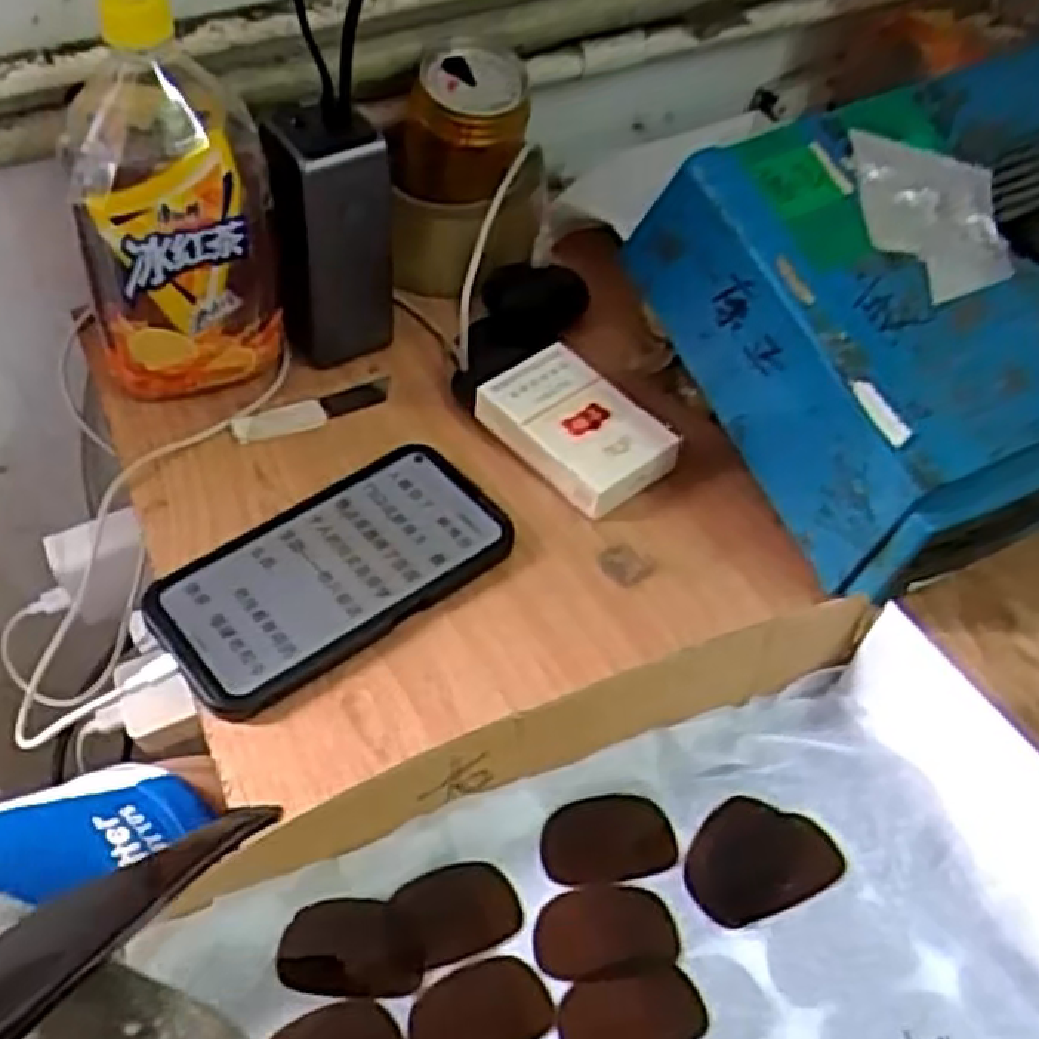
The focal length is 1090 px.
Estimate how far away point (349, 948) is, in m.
0.373
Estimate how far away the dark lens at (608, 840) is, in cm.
40.6
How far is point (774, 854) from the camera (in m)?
0.400
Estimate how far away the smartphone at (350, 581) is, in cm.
50.4
